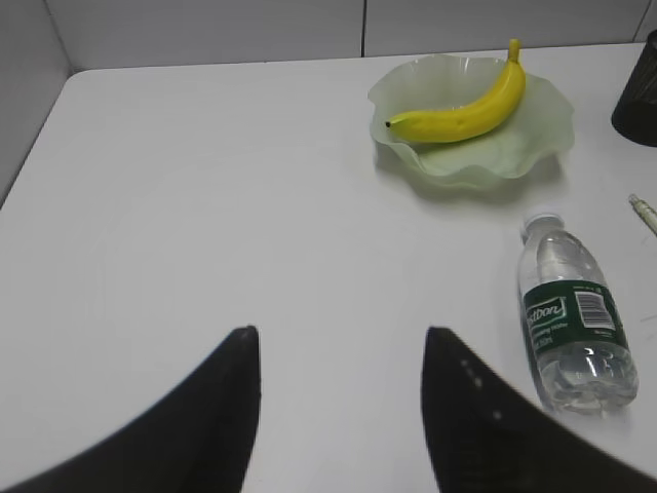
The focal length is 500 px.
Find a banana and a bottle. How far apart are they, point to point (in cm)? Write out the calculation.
Banana: at (466, 122), depth ≈ 54.7 cm
Bottle: at (587, 370), depth ≈ 32.7 cm
Offset in the image plane ≈ 20.6 cm
Depth offset = 54.7 - 32.7 = 22.0 cm
Distance = sqrt(offset in the image plane^2 + depth offset^2) = sqrt(20.6^2 + 22.0^2) = 30.1 cm
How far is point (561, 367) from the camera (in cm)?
33.6
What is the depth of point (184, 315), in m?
0.411
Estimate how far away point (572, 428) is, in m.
0.350
